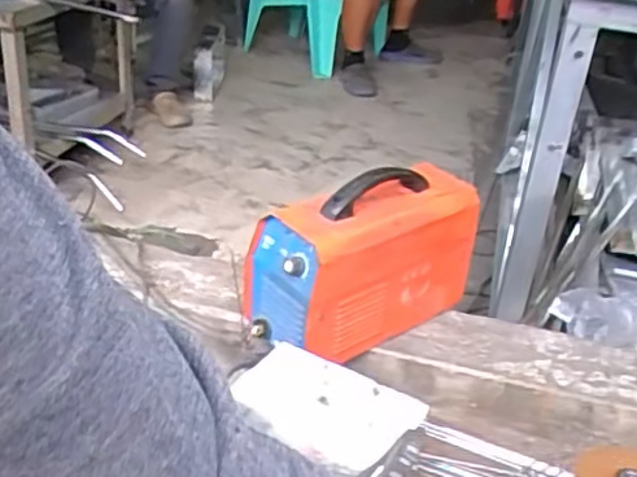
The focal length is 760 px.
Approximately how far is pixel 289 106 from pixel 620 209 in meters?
1.507

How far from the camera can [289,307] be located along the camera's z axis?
1037 mm

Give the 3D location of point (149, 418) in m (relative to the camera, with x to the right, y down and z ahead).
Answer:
(-0.040, 0.043, 0.182)

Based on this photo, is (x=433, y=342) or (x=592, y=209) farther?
(x=592, y=209)

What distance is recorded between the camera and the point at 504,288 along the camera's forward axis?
149.2 centimetres

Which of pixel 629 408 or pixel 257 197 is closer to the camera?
pixel 629 408

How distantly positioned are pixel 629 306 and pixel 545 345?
0.401 metres

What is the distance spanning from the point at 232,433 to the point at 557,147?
3.880ft

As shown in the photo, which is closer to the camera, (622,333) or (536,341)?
(536,341)

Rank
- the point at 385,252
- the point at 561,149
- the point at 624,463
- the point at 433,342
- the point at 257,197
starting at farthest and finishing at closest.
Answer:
the point at 257,197 → the point at 561,149 → the point at 433,342 → the point at 385,252 → the point at 624,463

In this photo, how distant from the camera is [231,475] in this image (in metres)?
0.192

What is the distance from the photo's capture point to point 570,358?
3.691 feet

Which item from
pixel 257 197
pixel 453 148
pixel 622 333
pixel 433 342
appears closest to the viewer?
pixel 433 342

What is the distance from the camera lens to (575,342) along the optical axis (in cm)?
115.4

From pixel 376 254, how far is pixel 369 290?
57 millimetres

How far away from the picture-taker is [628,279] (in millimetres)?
1767

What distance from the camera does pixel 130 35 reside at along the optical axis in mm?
2736

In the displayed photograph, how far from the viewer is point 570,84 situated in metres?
1.261

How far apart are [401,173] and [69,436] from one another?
942 mm

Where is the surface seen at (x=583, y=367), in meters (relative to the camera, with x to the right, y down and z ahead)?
(0.388, 0.189, 1.111)

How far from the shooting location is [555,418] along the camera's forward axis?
42.93 inches

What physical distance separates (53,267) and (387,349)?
0.965 metres

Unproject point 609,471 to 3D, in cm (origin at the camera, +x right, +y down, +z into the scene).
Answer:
(27.3, 21.9, 71.2)
